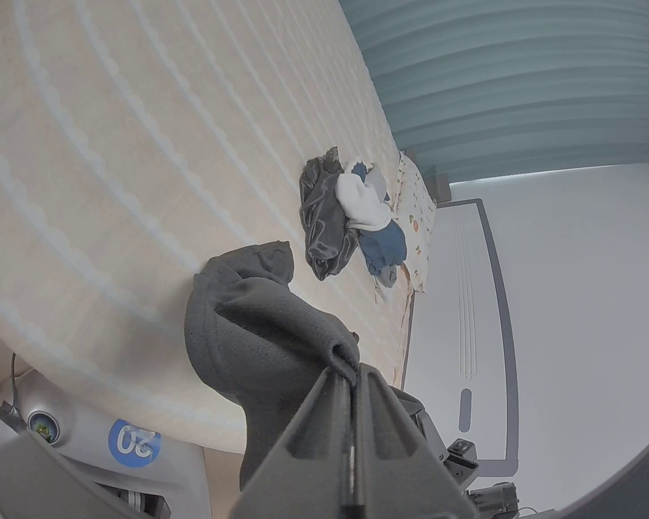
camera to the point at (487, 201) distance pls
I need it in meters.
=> 1.275
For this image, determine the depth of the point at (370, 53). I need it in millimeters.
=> 1113
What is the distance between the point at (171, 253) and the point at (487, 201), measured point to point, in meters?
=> 1.658
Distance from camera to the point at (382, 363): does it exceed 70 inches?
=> No.
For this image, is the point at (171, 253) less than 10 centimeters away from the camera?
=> No.
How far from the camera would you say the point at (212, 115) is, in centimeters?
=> 27.6
